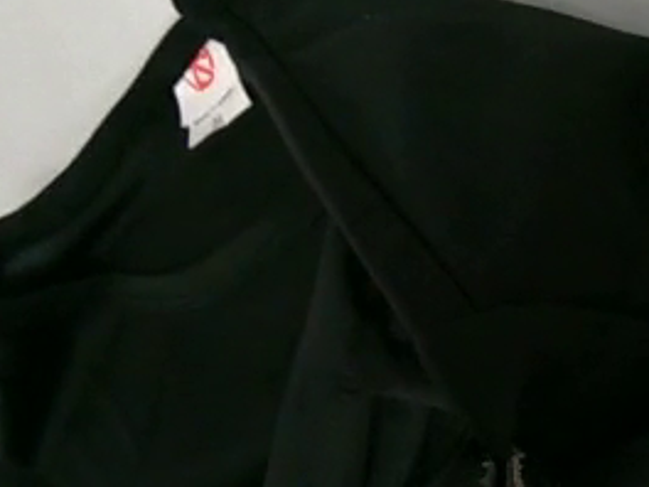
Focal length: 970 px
- What distance is the small pale label located at (210, 84) from the camera at in millimeters? Say it as you would aloud.
- three hundred nine millimetres
- How far are the small pale label located at (210, 84) and the surface at (163, 15) from each other in millimeters? Say it as you would aloud.
- thirty-four millimetres
- Find the depth of the surface at (569, 20). Measure in millimeters. Say it as you would aloud.
- two hundred fifteen millimetres
- Compute the depth of the surface at (446, 266) in camera coordinates. Measure in millimeters. Say it as you would aloud.
- one hundred ninety-seven millimetres
- The surface at (163, 15) and the surface at (11, 97): which one is nearer to the camera?
- the surface at (163, 15)
